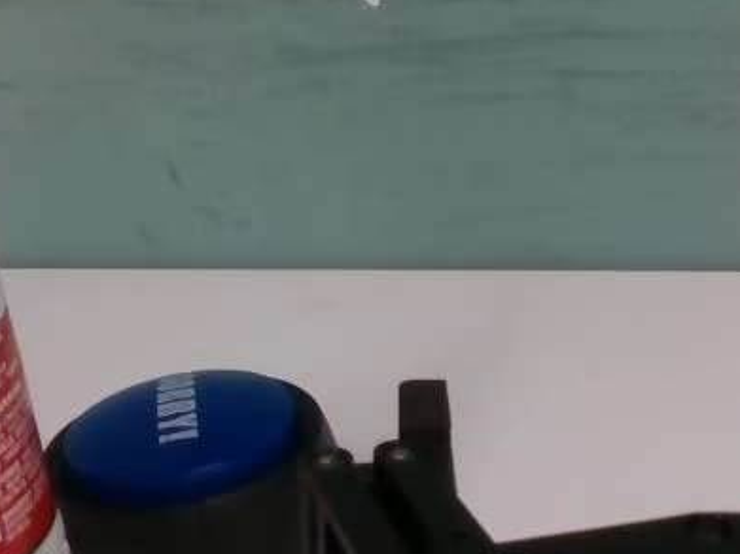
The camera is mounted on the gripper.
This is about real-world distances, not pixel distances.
[INFO] range the spot at pixel (209,123) to the spot at pixel (585,328): 20.0 centimeters
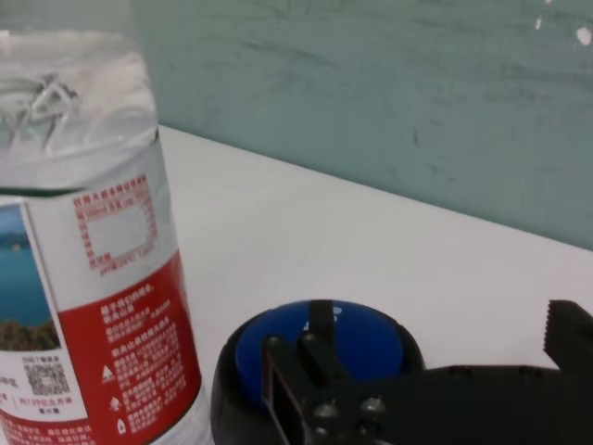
[INFO] range the spot at pixel (577,99) to the spot at pixel (54,353): 30.1 centimeters
